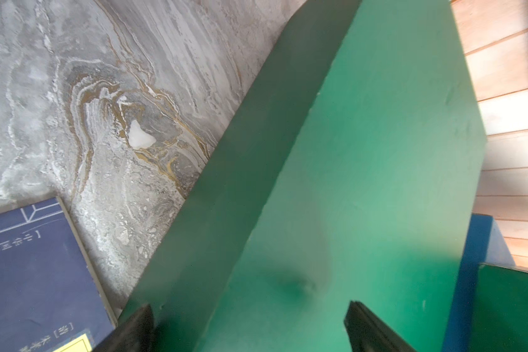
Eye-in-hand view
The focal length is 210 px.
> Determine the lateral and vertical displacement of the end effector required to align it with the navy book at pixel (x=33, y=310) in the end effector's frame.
The gripper should go 13.7 centimeters left and 3.4 centimeters down.
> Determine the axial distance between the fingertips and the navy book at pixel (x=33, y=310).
Around 2.5 centimeters to go.
